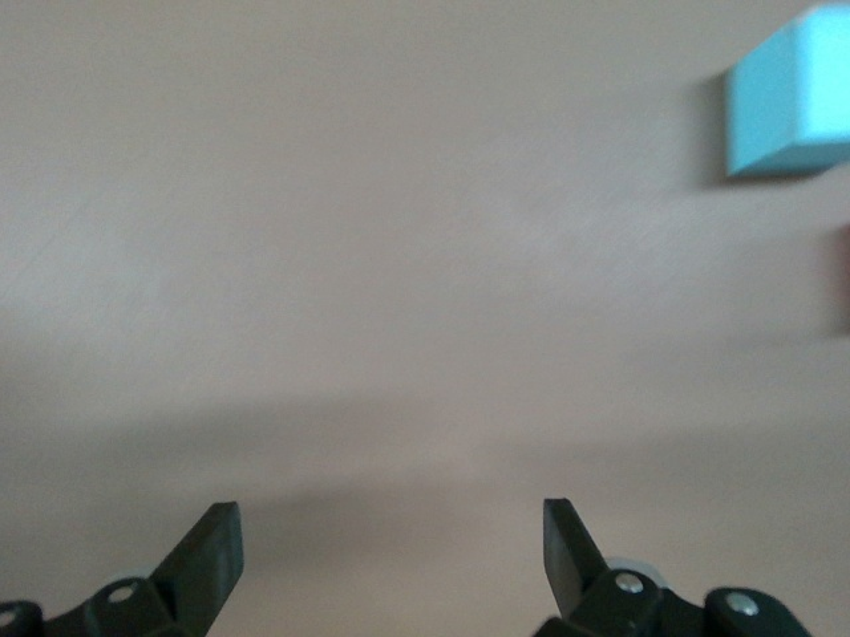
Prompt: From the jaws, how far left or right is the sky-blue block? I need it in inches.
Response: 7.5 inches right

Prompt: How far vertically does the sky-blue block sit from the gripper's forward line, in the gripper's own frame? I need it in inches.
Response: 6.5 inches up

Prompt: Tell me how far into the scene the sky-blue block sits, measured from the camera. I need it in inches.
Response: 9.9 inches

